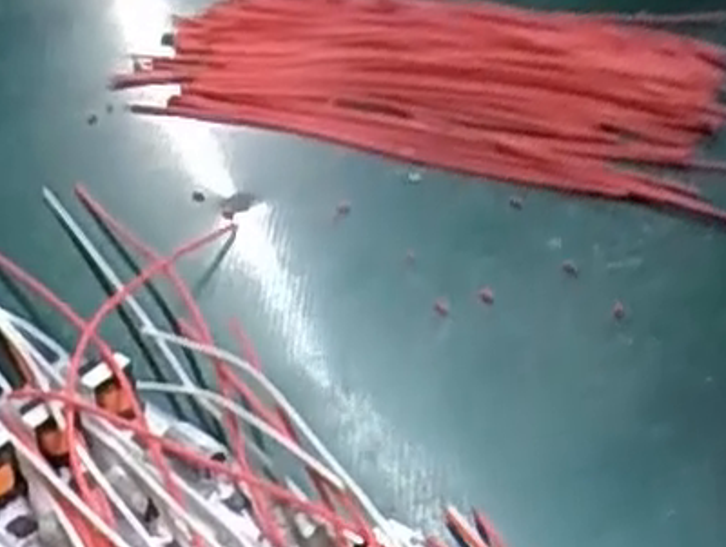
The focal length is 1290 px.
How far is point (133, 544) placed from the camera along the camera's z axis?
0.772 feet

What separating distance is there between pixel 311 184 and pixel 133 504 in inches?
4.53

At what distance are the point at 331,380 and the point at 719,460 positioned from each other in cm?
8.5

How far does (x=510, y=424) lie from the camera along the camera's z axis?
0.262m

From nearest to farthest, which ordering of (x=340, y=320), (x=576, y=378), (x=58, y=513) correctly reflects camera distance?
(x=58, y=513) → (x=576, y=378) → (x=340, y=320)

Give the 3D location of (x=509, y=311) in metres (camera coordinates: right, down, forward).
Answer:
(0.032, 0.008, 0.283)

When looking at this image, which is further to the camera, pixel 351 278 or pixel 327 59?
pixel 327 59

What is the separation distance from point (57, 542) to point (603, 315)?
123mm

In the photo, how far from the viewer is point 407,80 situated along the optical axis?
35.4 cm

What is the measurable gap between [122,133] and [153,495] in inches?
5.61

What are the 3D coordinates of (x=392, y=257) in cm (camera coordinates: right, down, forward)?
(0.7, -0.4, 30.2)

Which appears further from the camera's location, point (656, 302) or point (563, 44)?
point (563, 44)

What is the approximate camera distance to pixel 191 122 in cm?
36.0

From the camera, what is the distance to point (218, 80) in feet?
1.218

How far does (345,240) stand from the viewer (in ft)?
1.013

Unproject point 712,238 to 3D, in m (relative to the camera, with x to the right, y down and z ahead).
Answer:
(0.080, -0.008, 0.296)

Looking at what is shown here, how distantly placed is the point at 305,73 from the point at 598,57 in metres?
0.080

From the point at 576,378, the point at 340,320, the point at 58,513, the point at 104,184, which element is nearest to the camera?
the point at 58,513

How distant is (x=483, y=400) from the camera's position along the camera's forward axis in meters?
0.269

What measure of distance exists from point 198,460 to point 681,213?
5.16 inches

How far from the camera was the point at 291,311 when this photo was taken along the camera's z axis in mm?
297

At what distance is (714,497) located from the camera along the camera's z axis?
0.782ft

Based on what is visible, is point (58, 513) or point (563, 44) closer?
point (58, 513)
